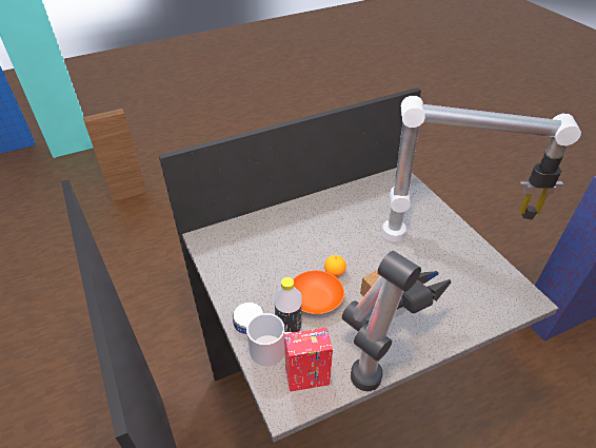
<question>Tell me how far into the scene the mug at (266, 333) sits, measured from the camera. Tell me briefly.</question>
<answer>The mug at (266, 333) sits 1.24 m from the camera.</answer>
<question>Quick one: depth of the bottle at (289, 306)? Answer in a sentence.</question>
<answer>The image puts the bottle at (289, 306) at a depth of 1.15 m.</answer>
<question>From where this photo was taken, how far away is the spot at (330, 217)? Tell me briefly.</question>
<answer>The spot at (330, 217) is at a depth of 1.59 m.</answer>
